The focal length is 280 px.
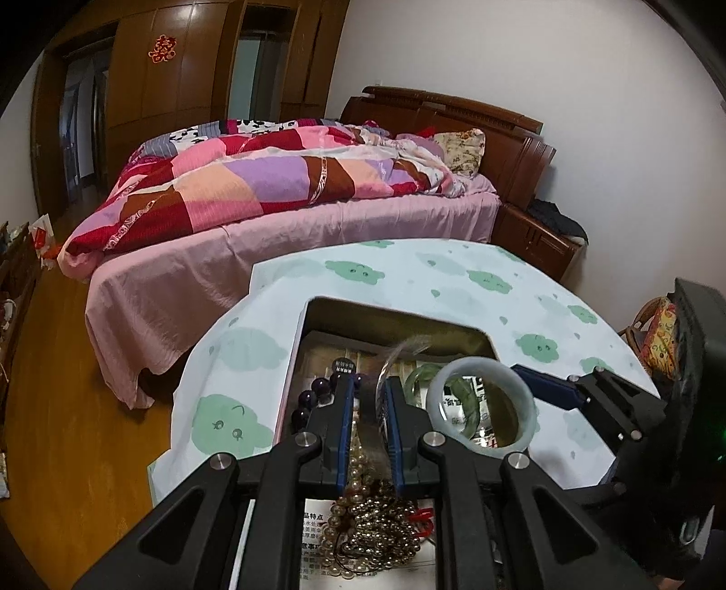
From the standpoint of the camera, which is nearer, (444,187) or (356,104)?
(444,187)

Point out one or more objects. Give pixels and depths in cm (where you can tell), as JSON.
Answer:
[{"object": "metal watch band", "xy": [381, 387]}, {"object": "cushion", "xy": [658, 336]}, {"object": "patchwork quilt", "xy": [272, 182], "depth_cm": 68.8}, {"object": "open metal tin", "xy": [399, 316], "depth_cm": 20.6}]

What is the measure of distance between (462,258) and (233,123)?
6.200 feet

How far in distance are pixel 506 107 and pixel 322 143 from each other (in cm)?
139.9

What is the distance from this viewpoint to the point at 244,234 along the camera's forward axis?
2.103 feet

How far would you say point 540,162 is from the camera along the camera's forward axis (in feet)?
4.067

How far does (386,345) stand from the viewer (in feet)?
0.738

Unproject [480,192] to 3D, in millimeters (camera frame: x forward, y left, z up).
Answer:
(1416, -664, 703)

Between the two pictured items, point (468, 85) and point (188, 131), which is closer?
point (188, 131)

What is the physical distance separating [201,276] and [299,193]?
14.36 inches

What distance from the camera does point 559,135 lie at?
1177 millimetres

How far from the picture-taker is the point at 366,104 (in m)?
2.049

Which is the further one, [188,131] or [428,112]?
[428,112]

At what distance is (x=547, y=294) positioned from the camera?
0.359 metres

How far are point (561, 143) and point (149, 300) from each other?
7.047ft

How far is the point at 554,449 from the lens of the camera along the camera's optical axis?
180mm

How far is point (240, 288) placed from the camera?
68.6 centimetres

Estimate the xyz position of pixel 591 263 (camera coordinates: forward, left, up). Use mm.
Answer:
(1346, -1446, 324)
